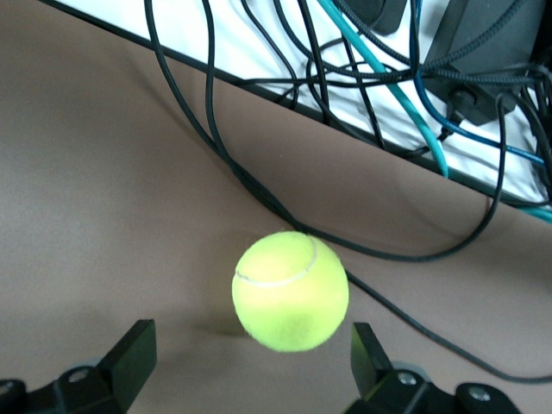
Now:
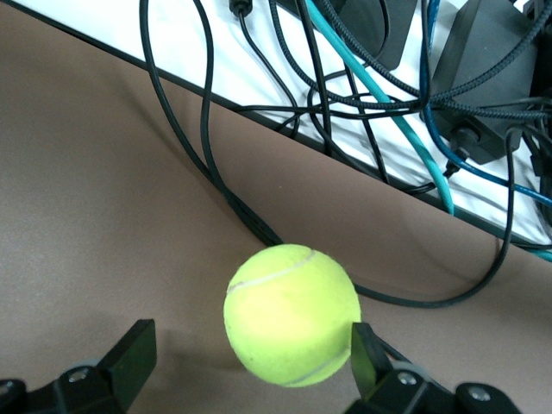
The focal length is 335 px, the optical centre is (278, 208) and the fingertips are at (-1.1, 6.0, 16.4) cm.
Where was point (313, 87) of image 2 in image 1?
[311, 58]
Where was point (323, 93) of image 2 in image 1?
[319, 64]
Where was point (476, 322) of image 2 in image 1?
[461, 273]
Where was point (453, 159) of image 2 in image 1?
[445, 124]
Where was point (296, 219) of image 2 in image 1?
[295, 185]
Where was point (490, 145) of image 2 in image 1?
[486, 107]
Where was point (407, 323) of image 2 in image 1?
[396, 275]
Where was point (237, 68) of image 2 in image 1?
[238, 41]
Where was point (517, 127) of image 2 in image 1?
[505, 93]
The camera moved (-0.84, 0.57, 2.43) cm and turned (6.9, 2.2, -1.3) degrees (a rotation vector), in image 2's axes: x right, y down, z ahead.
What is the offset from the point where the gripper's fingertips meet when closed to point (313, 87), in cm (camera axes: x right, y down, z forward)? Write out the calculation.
Same point in image 1: (311, 58)
Lens distortion: small
Corrected for the turn = (311, 58) rotated by (-6.9, -2.2, 1.3) degrees = (300, 105)
Shift in y = 105 − 87 = 18 px
Pixels from centre = 105 − 208 = -103 px
Depth = (focal length × move down − pixels from centre × move ahead) / shift = (335 × 0.57 − (-103) × 2.43) / 18 = (190.95 − (-250.29)) / 18 = 441.24 / 18 = 24.5 cm
Right of the camera = (x − centre x) × depth / focal length = (313 − 278) × 24.5 / 335 = 2.6 cm
Down from the camera = (y − centre y) × depth / focal length = (87 − 208) × 24.5 / 335 = -8.8 cm
From the fingertips = (right, down, depth) − fingertips = (2.6, -8.8, 24.5) − (-1.1, 6.0, 16.4) = (3.7, -14.8, 8.1) cm
Would closing now pinch that exact spot? no
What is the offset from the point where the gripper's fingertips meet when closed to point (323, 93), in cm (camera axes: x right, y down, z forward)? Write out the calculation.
Same point in image 1: (319, 64)
Lens distortion: small
Corrected for the turn = (319, 64) rotated by (-6.9, -2.2, 1.3) degrees = (307, 111)
Shift in y = 111 − 93 = 18 px
Pixels from centre = 111 − 208 = -97 px
Depth = (focal length × move down − pixels from centre × move ahead) / shift = (335 × 0.57 − (-97) × 2.43) / 18 = (190.95 − (-235.71)) / 18 = 426.66 / 18 = 23.7 cm
Right of the camera = (x − centre x) × depth / focal length = (323 − 278) × 23.7 / 335 = 3.2 cm
Down from the camera = (y − centre y) × depth / focal length = (93 − 208) × 23.7 / 335 = -8.1 cm
From the fingertips = (right, down, depth) − fingertips = (3.2, -8.1, 23.7) − (-1.1, 6.0, 16.4) = (4.3, -14.1, 7.3) cm
Would closing now pinch that exact spot? no
